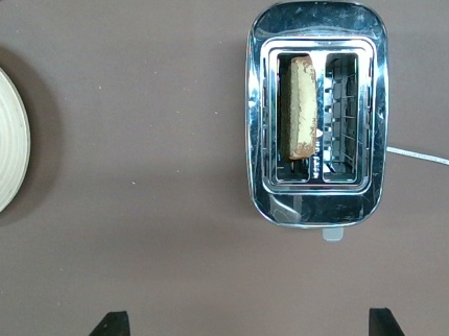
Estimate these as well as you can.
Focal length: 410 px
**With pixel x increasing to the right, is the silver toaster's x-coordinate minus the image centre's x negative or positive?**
positive

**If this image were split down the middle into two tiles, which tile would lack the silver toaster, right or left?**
left

